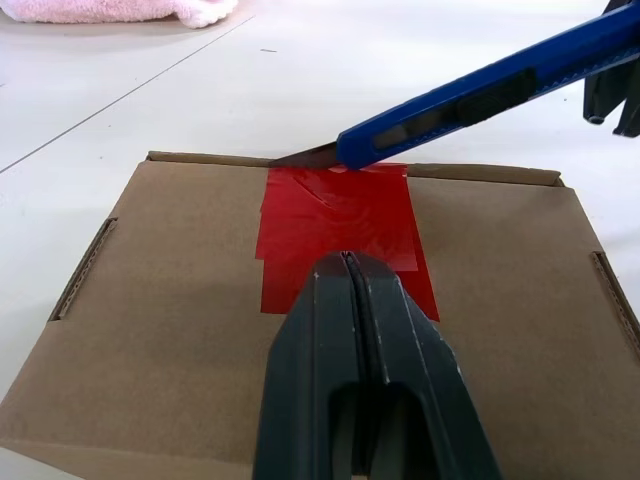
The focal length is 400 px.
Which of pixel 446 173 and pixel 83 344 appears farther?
pixel 446 173

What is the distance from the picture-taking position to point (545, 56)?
105 mm

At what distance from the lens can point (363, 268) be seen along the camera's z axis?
8.7 cm

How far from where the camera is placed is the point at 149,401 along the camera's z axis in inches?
3.19

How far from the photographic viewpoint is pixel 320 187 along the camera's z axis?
0.128 metres

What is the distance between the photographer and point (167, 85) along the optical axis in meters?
0.268

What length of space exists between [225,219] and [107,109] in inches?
7.40

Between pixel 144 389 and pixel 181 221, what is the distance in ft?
0.167

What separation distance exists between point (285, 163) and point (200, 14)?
0.869 feet

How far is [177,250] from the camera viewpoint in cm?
11.0

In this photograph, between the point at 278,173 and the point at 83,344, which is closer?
the point at 83,344

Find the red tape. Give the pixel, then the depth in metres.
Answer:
(336, 215), 0.120 metres

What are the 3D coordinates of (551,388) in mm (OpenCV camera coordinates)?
(52, 33, 86)

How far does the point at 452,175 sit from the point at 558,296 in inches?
2.03

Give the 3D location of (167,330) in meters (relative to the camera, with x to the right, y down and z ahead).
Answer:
(-0.036, 0.021, 0.093)

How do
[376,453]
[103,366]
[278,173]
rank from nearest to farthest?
[376,453] < [103,366] < [278,173]

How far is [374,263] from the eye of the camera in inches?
3.62

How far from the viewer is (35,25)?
0.336 meters
